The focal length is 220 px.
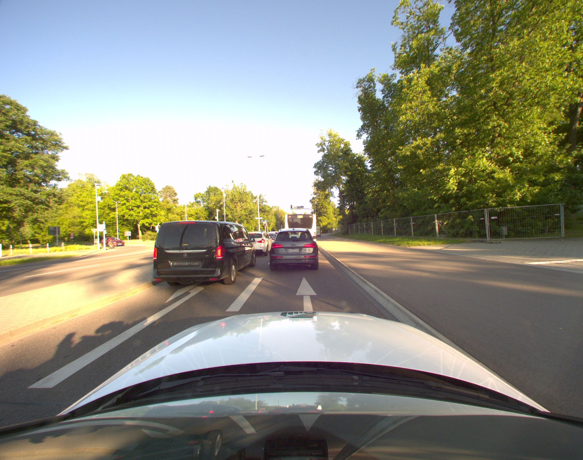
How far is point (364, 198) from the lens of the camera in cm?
3572

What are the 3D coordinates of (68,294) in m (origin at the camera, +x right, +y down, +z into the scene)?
(-5.27, 1.51, 5.05)

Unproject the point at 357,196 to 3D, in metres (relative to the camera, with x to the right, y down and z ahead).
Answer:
(11.25, -5.83, 39.76)

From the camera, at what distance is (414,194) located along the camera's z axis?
18511 millimetres

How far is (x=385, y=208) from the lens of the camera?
27.7 meters

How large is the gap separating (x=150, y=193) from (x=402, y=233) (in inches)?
2911

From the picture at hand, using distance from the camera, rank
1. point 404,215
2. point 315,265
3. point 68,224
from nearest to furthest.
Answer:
point 315,265, point 404,215, point 68,224

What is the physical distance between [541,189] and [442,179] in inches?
248

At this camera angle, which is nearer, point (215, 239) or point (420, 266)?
point (215, 239)

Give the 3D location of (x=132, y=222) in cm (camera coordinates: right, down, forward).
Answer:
(-5254, -191, 7023)

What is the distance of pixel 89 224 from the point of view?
222ft

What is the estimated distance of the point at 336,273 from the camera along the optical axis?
24.8 ft

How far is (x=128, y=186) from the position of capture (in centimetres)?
6565

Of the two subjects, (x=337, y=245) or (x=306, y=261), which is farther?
(x=337, y=245)

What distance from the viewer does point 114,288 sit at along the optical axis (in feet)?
18.5

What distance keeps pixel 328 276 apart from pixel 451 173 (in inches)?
584

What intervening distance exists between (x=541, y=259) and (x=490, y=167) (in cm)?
1043

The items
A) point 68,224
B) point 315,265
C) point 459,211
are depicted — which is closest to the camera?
point 315,265

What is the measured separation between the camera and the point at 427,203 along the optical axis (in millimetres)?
19285

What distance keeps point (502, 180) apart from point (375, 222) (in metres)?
20.1

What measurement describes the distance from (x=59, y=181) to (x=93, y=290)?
36.2 metres

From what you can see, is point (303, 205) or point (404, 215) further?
point (303, 205)

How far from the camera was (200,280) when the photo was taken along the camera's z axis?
5506 millimetres
